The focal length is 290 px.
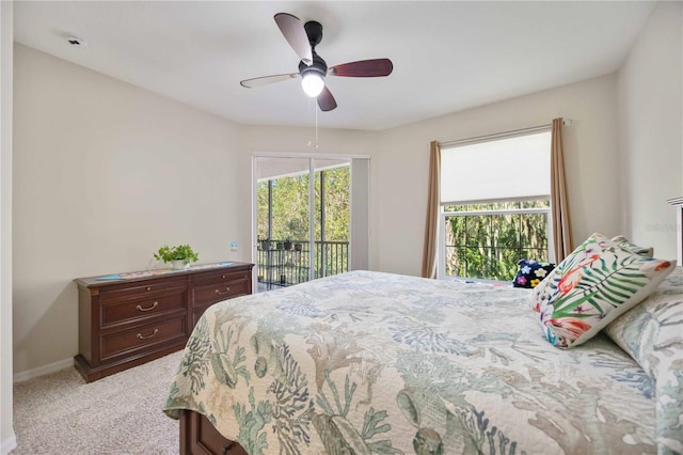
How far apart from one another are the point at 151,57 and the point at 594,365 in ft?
10.6

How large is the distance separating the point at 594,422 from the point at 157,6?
274 centimetres

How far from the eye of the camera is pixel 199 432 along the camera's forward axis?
1.35 meters

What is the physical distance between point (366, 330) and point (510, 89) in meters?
3.05

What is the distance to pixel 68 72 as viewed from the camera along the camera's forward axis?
246 centimetres

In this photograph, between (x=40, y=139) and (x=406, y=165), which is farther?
(x=406, y=165)

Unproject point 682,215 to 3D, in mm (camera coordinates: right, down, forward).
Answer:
(1743, -63, 1495)

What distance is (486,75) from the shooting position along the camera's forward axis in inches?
106

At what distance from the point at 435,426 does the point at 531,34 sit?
8.53ft

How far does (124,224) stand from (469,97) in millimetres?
3721

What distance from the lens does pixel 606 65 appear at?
99.9 inches

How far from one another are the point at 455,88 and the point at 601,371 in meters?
2.84

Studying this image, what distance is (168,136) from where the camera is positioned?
314 cm

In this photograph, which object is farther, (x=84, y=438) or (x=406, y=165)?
(x=406, y=165)

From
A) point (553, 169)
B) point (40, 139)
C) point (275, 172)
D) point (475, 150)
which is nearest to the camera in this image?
point (40, 139)

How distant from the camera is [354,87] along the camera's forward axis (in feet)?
9.50

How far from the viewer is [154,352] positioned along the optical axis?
2.55 metres

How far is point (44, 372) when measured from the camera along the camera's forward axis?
2.31 metres

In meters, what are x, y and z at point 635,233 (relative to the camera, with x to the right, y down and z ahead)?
(2.38, 0.05, 2.37)

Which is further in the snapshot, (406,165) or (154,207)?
(406,165)

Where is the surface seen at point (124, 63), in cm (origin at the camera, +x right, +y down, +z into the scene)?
(-183, -138, 246)

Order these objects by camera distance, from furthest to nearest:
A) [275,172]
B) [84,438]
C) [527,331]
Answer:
[275,172], [84,438], [527,331]

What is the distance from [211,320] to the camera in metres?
1.36
